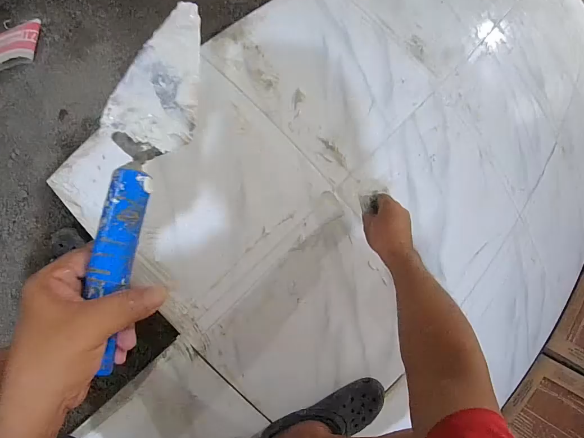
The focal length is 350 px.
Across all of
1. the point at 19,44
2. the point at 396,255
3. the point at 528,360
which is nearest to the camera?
the point at 396,255

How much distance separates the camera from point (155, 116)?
0.920 ft

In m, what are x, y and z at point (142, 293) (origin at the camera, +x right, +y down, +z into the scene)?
(-0.099, 0.049, 0.213)

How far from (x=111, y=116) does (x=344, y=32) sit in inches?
24.66

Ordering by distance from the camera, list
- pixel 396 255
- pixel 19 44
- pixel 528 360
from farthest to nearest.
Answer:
1. pixel 528 360
2. pixel 19 44
3. pixel 396 255

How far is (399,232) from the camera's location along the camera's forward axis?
511 millimetres

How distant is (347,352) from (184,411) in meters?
0.343

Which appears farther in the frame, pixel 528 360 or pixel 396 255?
pixel 528 360

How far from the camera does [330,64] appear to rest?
697 millimetres

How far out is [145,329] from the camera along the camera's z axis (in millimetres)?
576

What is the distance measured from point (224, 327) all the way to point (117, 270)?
426mm

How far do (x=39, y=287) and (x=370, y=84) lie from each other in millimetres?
723

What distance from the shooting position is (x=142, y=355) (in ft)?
1.872

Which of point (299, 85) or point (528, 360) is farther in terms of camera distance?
point (528, 360)

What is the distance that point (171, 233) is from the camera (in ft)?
1.955

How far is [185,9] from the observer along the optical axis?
27.8cm

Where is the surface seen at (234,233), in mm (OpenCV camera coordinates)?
(-103, 26, 625)

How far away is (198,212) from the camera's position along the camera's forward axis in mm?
612

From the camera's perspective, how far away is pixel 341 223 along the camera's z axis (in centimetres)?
67.3

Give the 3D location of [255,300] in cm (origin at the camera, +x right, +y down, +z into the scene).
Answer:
(-6.5, 14.9, 62.2)

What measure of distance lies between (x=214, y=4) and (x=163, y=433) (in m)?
0.927

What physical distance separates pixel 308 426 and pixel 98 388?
42.3 cm
